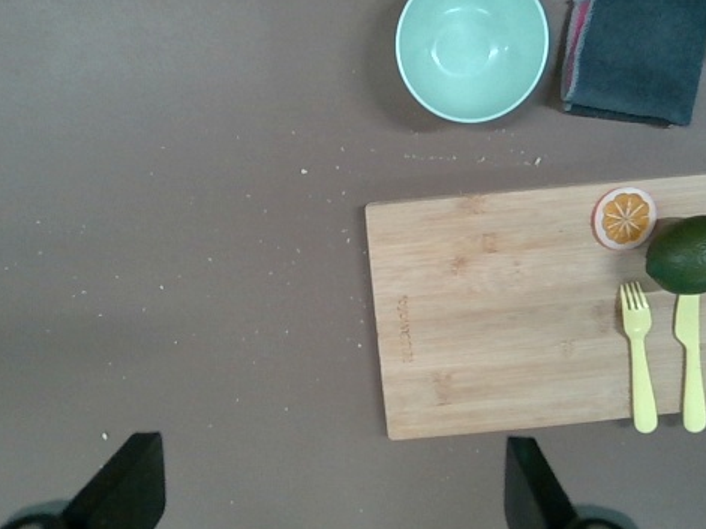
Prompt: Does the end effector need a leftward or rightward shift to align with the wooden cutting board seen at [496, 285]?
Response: right

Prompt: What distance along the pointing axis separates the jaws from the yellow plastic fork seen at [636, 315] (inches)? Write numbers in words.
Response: fourteen inches

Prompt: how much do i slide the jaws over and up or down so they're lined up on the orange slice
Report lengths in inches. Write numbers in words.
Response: nine inches to the right; one inch up

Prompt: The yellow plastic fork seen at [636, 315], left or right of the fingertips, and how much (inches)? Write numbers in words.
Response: ten inches to the right

